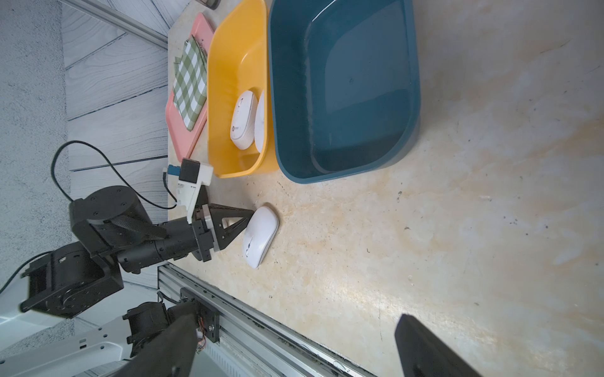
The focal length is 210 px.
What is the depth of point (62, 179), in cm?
58.8
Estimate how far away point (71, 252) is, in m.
0.270
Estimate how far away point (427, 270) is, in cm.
21.7
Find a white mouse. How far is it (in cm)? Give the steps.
Position in the image: (261, 231)
Edges: (246, 260), (271, 209)
Apparent size = √((271 - 246)² + (260 - 209)²) = 57 px
Physical size ≈ 10.7 cm
Depth = focal length · physical size / apparent size = 210 · 10.7 / 57 = 39.4 cm
